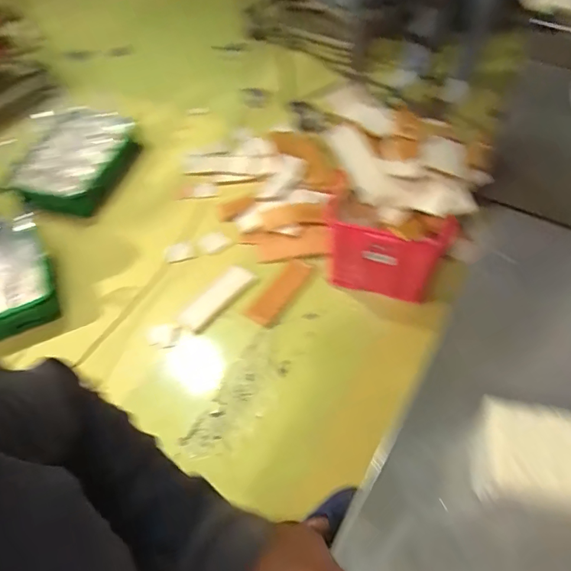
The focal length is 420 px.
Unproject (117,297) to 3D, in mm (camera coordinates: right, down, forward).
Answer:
(-735, 53, 1913)

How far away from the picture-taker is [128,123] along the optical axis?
234.5 centimetres

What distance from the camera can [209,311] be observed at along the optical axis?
182.3cm

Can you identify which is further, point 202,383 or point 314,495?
point 202,383

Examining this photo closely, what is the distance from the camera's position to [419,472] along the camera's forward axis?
21.32 inches

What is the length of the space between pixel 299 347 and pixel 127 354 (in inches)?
25.94

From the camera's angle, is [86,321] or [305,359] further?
[86,321]

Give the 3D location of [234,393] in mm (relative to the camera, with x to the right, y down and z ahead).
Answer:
(-188, 403, 1573)

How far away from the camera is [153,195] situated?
214.1 cm

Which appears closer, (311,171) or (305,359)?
(305,359)

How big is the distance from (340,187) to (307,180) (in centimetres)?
22.6

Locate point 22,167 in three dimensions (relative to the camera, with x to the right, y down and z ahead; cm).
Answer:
(-124.6, -55.9, 212.4)

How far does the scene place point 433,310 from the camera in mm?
1528

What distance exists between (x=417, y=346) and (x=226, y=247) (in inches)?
39.23

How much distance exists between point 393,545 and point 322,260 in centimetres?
139.2

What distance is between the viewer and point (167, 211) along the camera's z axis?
6.930ft

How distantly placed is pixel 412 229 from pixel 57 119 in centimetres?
178.7

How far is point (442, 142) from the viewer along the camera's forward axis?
157.6 cm

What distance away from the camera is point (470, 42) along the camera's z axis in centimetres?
210.4

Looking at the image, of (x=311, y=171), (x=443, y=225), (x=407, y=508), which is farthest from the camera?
(x=311, y=171)

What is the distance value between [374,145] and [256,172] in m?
0.696

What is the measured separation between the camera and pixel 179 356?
166.4 centimetres

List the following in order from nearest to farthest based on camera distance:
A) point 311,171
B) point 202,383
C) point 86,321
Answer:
1. point 202,383
2. point 86,321
3. point 311,171
